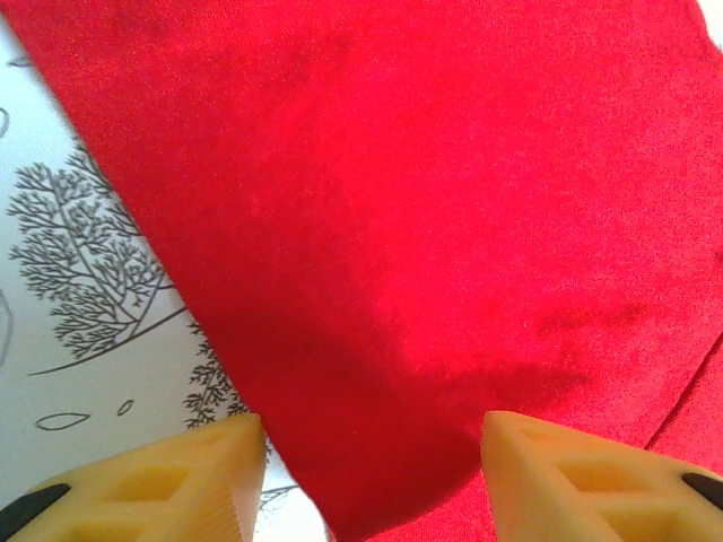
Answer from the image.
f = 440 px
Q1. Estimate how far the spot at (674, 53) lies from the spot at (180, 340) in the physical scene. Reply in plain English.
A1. Best guess: 16.4 centimeters.

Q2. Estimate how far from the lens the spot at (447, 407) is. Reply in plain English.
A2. It's 11.2 centimeters away.

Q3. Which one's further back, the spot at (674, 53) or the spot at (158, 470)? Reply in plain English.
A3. The more distant is the spot at (674, 53).

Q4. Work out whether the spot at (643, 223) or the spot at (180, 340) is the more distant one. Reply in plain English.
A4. the spot at (643, 223)

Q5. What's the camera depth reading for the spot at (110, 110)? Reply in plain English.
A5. Looks like 8.5 centimeters.

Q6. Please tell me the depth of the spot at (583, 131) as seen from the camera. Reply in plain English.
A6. Estimated at 12.4 centimeters.

